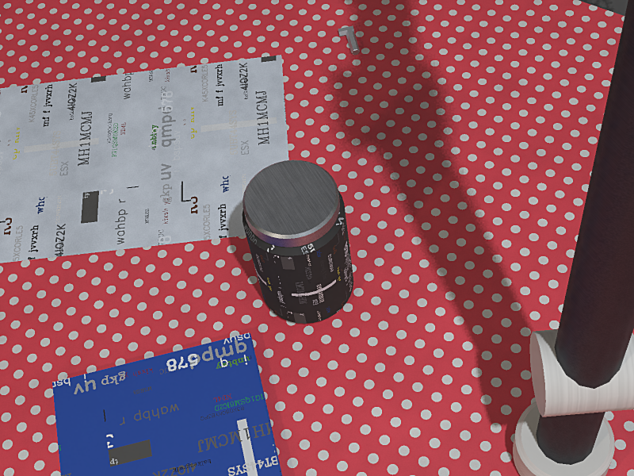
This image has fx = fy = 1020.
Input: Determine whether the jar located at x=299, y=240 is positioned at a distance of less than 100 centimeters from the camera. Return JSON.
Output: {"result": true}
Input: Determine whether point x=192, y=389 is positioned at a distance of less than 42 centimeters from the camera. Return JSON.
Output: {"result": false}
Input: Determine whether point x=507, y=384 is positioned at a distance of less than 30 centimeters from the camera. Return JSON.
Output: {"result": false}
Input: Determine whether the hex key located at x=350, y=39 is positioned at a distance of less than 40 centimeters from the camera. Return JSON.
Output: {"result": false}
